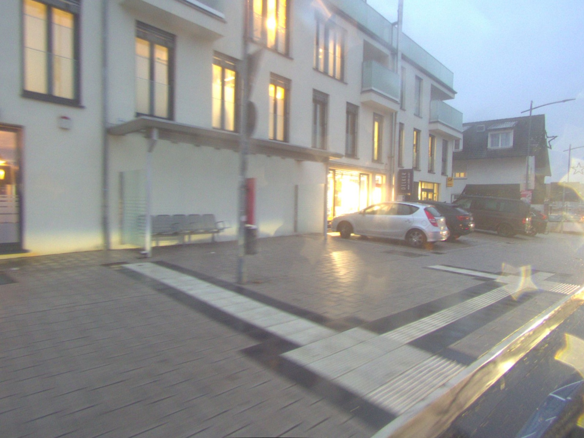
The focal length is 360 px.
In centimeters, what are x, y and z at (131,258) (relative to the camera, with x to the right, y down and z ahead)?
(-354, 84, 781)

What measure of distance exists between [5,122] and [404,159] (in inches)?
750

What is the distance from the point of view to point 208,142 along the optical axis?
9.21 meters

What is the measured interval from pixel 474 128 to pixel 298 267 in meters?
39.1

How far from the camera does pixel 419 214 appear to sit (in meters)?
12.4

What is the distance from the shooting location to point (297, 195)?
1429cm

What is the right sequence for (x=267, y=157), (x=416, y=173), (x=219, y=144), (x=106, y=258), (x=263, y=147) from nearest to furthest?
(x=106, y=258) → (x=219, y=144) → (x=263, y=147) → (x=267, y=157) → (x=416, y=173)

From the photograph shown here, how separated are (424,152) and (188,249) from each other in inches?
728

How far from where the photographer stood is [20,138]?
7491 millimetres

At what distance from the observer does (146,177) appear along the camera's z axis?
31.5ft

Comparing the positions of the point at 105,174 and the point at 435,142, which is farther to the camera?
the point at 435,142

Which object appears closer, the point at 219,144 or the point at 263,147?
the point at 219,144

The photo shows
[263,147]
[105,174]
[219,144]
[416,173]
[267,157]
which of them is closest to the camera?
[105,174]

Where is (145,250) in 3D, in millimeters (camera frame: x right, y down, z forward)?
(-3327, 694, 8053)

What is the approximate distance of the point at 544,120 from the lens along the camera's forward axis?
36249mm

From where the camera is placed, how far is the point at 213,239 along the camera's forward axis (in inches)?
433

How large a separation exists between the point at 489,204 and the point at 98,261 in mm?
19158

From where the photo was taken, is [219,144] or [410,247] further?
[410,247]

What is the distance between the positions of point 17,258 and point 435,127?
23733mm

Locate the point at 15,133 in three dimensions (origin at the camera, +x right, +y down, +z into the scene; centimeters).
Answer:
(-587, -174, 732)

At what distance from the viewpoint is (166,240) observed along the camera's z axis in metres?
10.1

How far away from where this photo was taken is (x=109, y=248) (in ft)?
28.9

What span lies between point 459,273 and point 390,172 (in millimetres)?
13222
